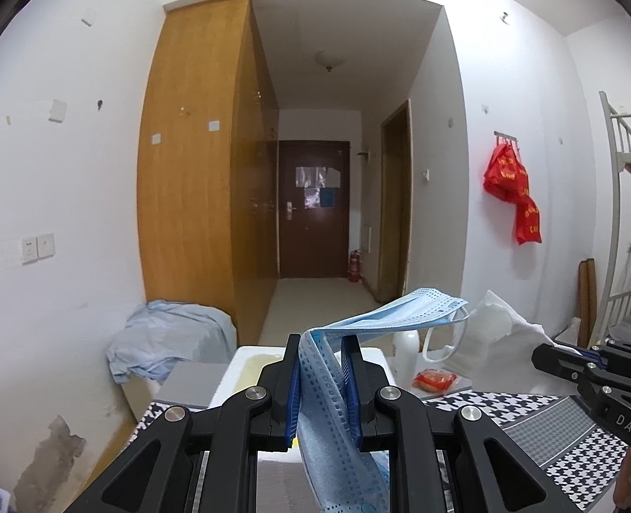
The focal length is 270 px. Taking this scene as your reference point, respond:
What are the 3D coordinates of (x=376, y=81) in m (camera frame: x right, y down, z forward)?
(0.666, -1.981, 2.497)

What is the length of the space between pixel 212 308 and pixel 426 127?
1.869 meters

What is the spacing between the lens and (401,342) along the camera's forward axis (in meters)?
0.388

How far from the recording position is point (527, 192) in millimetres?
1150

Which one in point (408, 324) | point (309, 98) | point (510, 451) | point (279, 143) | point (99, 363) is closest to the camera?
point (510, 451)

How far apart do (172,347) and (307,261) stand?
9.927ft

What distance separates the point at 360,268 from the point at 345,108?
2411 mm

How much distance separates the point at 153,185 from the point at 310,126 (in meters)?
2.924

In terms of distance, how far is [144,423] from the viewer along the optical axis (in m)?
0.319

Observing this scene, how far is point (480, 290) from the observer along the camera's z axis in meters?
1.356

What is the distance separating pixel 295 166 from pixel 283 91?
1.136m

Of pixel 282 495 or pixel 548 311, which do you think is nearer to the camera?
pixel 282 495

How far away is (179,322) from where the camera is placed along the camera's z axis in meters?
1.214

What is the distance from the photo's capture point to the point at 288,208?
3820 millimetres

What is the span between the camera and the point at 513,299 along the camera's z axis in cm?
138.2

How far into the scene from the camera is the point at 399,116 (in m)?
2.161

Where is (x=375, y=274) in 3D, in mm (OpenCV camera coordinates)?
(712, 214, 3122)

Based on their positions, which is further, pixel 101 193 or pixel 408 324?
pixel 101 193

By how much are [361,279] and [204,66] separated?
10.671ft

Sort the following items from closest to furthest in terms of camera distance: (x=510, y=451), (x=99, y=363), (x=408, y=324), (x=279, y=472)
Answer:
(x=510, y=451), (x=408, y=324), (x=279, y=472), (x=99, y=363)

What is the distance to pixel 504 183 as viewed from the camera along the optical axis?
1.136 metres

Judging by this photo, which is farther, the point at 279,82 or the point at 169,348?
the point at 279,82

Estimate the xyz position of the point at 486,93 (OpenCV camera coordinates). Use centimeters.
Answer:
(101.2, -100.5, 113.9)
